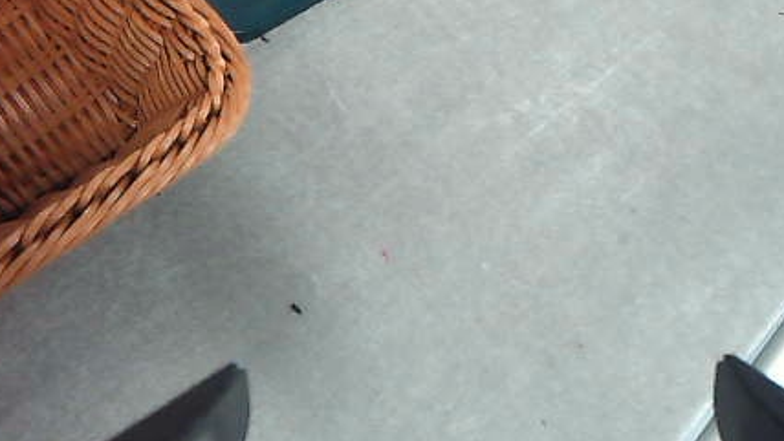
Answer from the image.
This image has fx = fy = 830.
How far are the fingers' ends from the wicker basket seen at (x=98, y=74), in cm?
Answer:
Roughly 26.6cm.
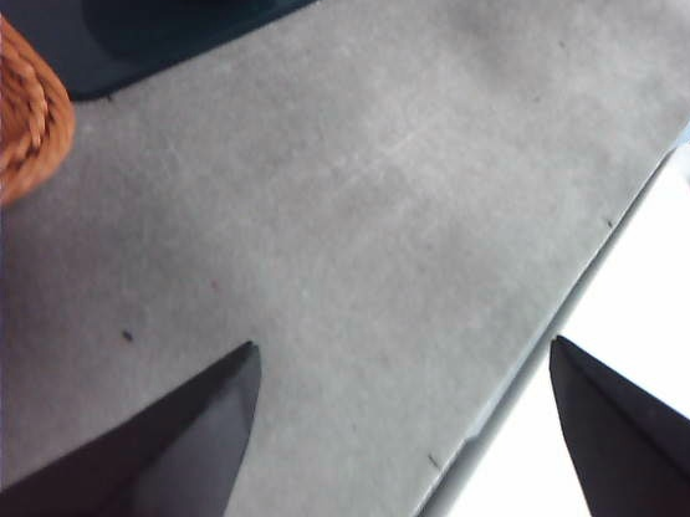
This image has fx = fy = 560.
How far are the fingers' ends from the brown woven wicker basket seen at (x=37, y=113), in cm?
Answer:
Roughly 17.9cm.
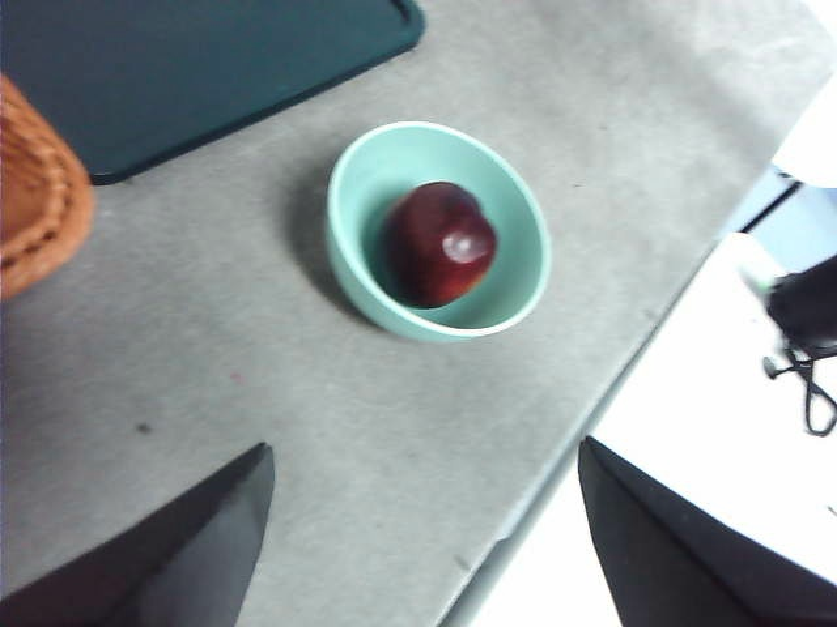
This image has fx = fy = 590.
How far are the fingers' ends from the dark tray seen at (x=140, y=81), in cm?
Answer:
Roughly 28.3cm.
